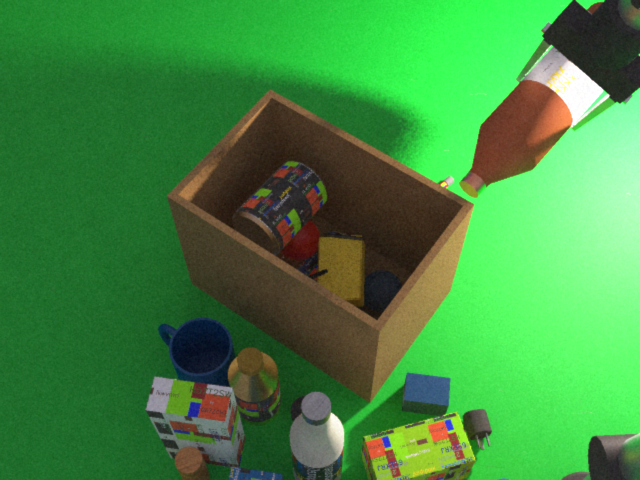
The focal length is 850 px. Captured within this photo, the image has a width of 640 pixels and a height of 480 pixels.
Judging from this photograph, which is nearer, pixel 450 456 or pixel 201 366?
pixel 450 456

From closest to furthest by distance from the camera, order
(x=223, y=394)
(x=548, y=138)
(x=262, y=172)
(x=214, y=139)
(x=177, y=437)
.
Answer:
(x=223, y=394), (x=177, y=437), (x=548, y=138), (x=262, y=172), (x=214, y=139)

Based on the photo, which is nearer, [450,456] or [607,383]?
[450,456]

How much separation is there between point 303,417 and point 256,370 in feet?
0.399

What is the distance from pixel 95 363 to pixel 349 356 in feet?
1.151

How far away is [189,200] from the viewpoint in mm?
1035

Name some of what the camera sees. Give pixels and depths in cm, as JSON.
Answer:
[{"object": "mug", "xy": [200, 350], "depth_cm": 112.4}, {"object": "sponge", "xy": [343, 268], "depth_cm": 108.7}]

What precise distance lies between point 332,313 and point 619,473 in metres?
0.337

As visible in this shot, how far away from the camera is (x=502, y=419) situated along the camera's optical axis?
42.87 inches

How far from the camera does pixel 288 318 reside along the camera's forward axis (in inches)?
41.52

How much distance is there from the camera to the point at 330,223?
1234 mm

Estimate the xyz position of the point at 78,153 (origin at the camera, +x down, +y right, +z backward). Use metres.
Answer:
(-0.133, -0.370, -1.307)

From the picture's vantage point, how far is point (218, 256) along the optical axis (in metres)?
1.045

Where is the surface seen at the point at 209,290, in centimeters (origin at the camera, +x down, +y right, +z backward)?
(6.9, -15.1, -116.5)

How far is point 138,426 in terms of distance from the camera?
3.562 ft

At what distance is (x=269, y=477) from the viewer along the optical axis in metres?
0.978

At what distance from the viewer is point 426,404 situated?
1.062 metres

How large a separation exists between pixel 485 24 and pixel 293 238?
58.5 centimetres
